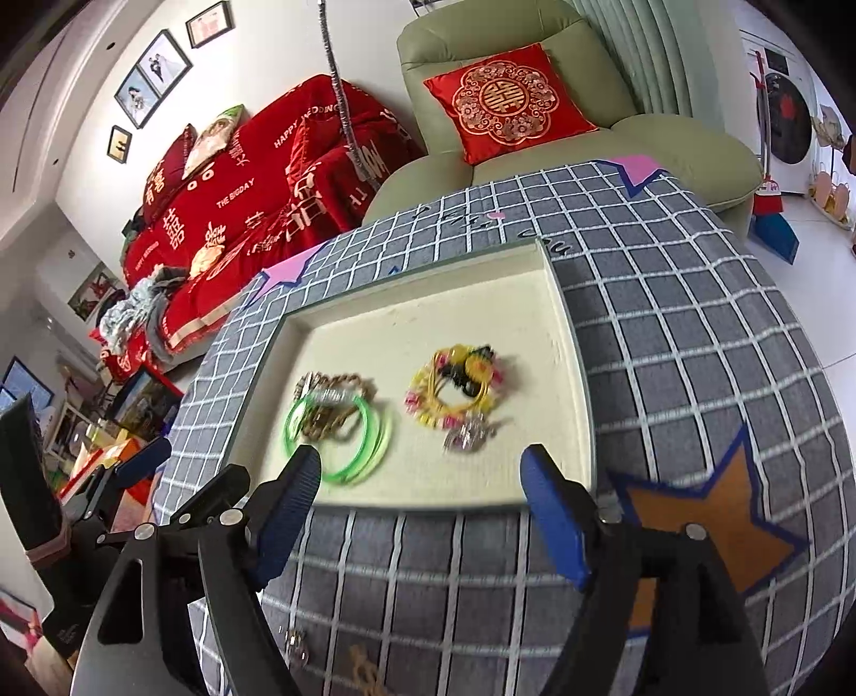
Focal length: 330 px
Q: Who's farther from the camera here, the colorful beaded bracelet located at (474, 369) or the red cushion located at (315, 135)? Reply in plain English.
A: Looking at the colorful beaded bracelet located at (474, 369) and the red cushion located at (315, 135), the one further back is the red cushion.
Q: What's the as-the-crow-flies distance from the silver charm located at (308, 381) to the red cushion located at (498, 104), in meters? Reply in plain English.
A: The estimated distance from the red cushion located at (498, 104) to the silver charm located at (308, 381) is 0.921 m.
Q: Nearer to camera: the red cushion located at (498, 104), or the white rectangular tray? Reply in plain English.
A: Comparing the red cushion located at (498, 104) and the white rectangular tray, the smaller distance from the camera belongs to the white rectangular tray.
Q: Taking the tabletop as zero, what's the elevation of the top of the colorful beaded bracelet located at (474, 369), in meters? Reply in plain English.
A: Measured up from the tabletop, the highest point of the colorful beaded bracelet located at (474, 369) is at 0.032 m.
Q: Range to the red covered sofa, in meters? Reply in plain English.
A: In this image, the depth of the red covered sofa is roughly 1.306 m.
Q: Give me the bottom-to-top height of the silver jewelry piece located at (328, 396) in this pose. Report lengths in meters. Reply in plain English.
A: The silver jewelry piece located at (328, 396) stands 0.027 m high.
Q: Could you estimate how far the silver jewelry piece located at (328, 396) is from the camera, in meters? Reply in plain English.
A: The z-distance from the camera to the silver jewelry piece located at (328, 396) is 0.258 m.
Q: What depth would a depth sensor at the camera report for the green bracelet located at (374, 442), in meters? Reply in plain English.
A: From where the picture was taken, the green bracelet located at (374, 442) is about 0.233 m away.
